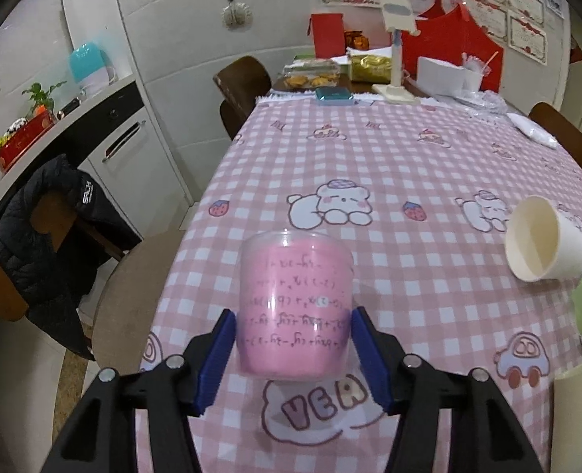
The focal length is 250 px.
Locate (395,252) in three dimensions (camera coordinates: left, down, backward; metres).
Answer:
(-0.083, 0.012, -0.183)

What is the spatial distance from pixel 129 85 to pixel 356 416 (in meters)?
1.286

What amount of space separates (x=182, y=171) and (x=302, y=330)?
138.4 cm

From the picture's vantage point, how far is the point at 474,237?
181 mm

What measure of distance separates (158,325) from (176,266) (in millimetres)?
55

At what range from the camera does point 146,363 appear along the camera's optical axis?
139mm

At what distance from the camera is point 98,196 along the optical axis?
20.99 inches

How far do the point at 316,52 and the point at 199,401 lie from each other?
34.67 inches

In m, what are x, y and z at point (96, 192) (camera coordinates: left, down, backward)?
(0.550, -0.135, -0.525)

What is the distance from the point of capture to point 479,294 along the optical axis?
0.480 feet

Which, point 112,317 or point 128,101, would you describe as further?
point 128,101

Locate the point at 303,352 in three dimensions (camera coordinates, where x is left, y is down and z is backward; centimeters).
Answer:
(-0.5, 4.8, -9.5)

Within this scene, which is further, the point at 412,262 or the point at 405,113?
the point at 405,113

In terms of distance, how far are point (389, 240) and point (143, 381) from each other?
18.9 cm

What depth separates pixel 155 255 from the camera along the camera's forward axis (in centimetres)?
61.3

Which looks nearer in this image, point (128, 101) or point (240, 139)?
point (240, 139)

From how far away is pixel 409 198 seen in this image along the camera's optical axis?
220 millimetres

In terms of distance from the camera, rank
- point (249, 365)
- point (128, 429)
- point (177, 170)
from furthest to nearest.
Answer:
point (177, 170) > point (249, 365) > point (128, 429)

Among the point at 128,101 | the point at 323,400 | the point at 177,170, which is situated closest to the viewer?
the point at 323,400

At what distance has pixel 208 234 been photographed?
0.710 feet

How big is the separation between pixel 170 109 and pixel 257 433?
1265 mm

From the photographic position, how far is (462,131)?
0.315m

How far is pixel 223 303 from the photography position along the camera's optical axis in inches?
6.71
